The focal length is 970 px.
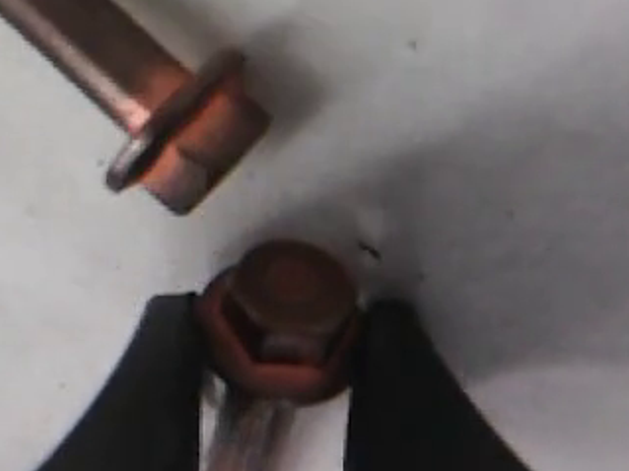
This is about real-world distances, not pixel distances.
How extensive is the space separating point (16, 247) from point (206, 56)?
41 millimetres

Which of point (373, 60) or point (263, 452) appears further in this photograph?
point (263, 452)

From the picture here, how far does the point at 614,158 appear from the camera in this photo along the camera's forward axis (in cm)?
9.3

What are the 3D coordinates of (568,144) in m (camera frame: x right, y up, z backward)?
(0.024, 0.009, -0.094)

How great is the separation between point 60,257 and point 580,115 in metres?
0.067

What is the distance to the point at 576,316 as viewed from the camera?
104mm

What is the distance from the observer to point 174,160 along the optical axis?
0.093 meters

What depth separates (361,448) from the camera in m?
0.103

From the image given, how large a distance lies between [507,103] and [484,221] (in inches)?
0.55

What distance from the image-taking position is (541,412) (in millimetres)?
112

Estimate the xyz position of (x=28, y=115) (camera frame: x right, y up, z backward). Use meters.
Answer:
(-0.034, 0.014, -0.112)

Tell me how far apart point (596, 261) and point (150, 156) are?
4.6 centimetres

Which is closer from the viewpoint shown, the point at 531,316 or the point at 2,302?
the point at 531,316

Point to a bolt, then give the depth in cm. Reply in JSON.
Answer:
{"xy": [279, 310], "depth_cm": 10.2}

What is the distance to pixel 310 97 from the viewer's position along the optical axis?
0.326 ft

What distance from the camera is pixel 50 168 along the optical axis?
11.6 centimetres

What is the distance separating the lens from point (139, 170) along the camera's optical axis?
93 mm
